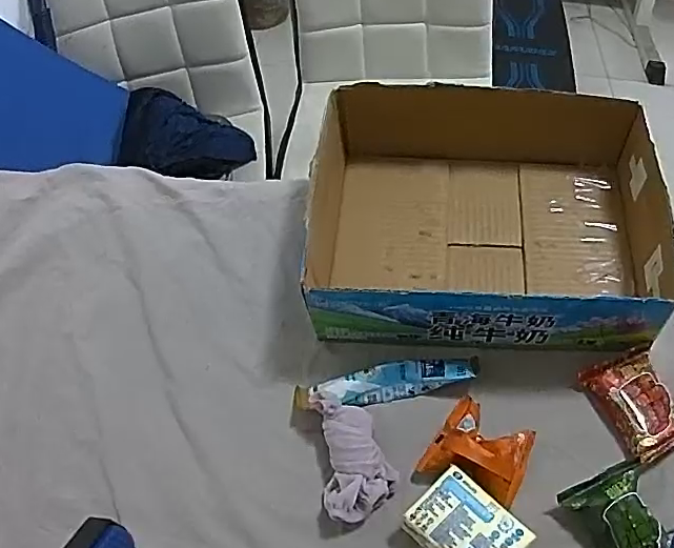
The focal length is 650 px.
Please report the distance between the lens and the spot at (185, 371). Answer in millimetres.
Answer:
593 millimetres.
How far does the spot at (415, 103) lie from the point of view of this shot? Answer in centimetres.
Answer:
65.1 centimetres.
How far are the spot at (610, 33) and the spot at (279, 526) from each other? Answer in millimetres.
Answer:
2015 millimetres.
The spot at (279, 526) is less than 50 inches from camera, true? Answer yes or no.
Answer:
Yes.
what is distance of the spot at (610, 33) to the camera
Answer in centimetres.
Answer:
194.2 centimetres.
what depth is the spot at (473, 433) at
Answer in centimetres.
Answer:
50.0 centimetres.
